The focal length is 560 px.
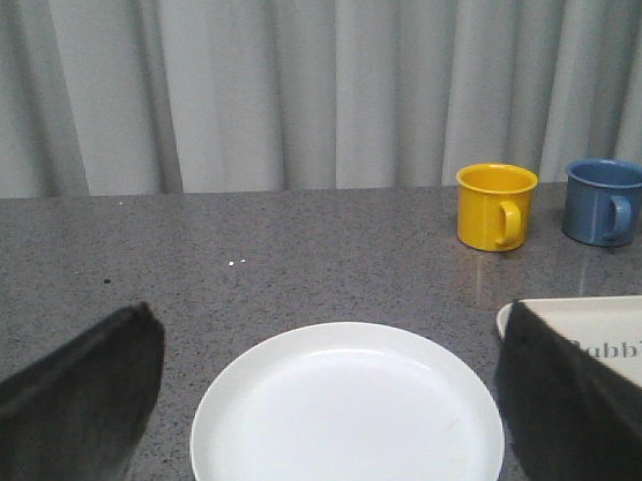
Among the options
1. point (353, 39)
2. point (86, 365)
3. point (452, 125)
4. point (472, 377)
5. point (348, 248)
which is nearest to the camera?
point (86, 365)

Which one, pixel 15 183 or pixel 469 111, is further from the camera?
pixel 15 183

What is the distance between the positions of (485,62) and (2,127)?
585 millimetres

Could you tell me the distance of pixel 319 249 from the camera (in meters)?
0.590

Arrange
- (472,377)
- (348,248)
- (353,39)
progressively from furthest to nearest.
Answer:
(353,39), (348,248), (472,377)

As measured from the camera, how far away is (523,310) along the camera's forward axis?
0.101m

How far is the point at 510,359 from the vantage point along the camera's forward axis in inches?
4.12

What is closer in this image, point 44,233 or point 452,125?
point 44,233

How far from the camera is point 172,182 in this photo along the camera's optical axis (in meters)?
0.756

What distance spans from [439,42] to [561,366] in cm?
63.8

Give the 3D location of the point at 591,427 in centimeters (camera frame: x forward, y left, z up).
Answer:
(8.0, -3.8, -2.6)

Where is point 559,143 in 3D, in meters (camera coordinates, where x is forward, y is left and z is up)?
(0.699, -0.296, 0.121)

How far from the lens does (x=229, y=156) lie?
71.7 cm

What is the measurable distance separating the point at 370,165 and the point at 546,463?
0.647 metres

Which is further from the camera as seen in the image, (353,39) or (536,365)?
(353,39)

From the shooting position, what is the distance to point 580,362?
0.085 meters

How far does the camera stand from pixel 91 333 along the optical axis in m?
0.090

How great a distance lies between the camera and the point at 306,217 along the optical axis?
26.00 inches

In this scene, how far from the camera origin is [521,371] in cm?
10.0

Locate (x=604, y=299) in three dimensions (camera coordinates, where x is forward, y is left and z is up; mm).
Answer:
(459, -229, -47)

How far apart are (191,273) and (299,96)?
0.891 ft

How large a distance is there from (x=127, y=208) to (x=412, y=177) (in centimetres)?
36.5

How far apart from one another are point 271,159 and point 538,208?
32.9 centimetres
